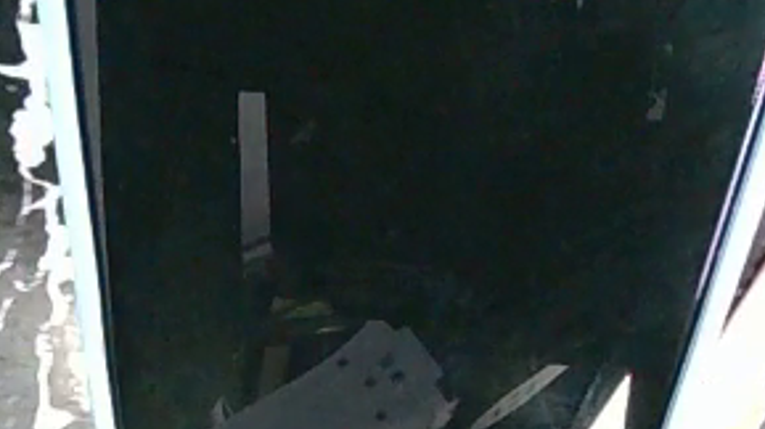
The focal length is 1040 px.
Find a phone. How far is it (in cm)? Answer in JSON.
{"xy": [430, 22], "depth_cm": 10.2}
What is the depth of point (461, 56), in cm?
10.5
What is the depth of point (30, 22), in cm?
19.9
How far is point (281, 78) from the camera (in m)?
0.106
